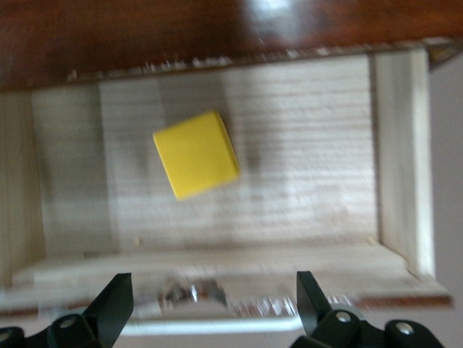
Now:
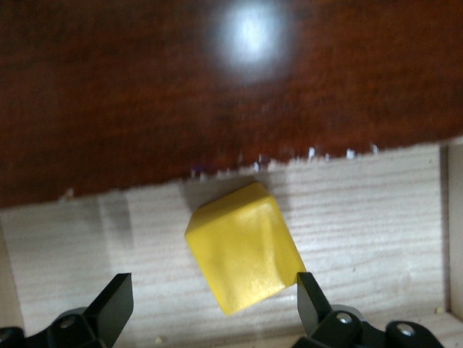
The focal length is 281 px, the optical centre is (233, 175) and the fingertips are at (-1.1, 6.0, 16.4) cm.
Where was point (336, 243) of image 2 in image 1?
[281, 173]
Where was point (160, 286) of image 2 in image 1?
[142, 197]
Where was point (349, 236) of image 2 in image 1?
[292, 169]
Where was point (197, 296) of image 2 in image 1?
[169, 208]
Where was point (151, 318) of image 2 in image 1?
[133, 225]
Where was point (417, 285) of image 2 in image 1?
[352, 216]
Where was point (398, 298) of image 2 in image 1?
[336, 228]
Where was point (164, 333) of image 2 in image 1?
[142, 237]
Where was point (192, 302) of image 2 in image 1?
[165, 214]
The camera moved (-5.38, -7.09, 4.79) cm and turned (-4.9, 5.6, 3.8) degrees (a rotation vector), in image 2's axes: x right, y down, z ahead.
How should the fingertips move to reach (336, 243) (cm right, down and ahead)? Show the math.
In image 1: (281, 173)
Lens distortion: small
Without the rotation = (281, 173) rotated by (4.9, -5.6, -3.8) degrees = (252, 147)
Disparity in y = 147 - 243 = -96 px
Pixels from centre = 147 - 175 = -28 px
Depth = (focal length × move down - pixels from centre × move ahead) / disparity = (281 × (-7.09) - (-28) × 4.79) / (-96) = (-1992.29 - (-134.12)) / (-96) = -1858.17 / (-96) = 19.4 cm
Right of the camera = (x - centre x) × depth / focal length = (336 - 233) × 19.4 / 281 = 7.1 cm
Down from the camera = (y - centre y) × depth / focal length = (243 - 175) × 19.4 / 281 = 4.7 cm
From the fingertips = (right, down, depth) - fingertips = (7.1, 4.7, 19.4) - (-1.1, 6.0, 16.4) = (8.2, -1.3, 3.0) cm
Would closing now pinch that exact spot? no
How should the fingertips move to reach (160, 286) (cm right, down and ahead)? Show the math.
In image 1: (142, 197)
Lens distortion: small
Without the rotation = (142, 197) rotated by (4.9, -5.6, -3.8) degrees = (112, 180)
Disparity in y = 180 - 286 = -106 px
Pixels from centre = 180 - 175 = 5 px
Depth = (focal length × move down - pixels from centre × move ahead) / disparity = (281 × (-7.09) - 5 × 4.79) / (-106) = (-1992.29 - 23.95) / (-106) = -2016.24 / (-106) = 19.0 cm
Right of the camera = (x - centre x) × depth / focal length = (160 - 233) × 19.0 / 281 = -4.9 cm
Down from the camera = (y - centre y) × depth / focal length = (286 - 175) × 19.0 / 281 = 7.5 cm
From the fingertips = (right, down, depth) - fingertips = (-4.9, 7.5, 19.0) - (-1.1, 6.0, 16.4) = (-3.8, 1.5, 2.6) cm
Would closing now pinch that exact spot? no
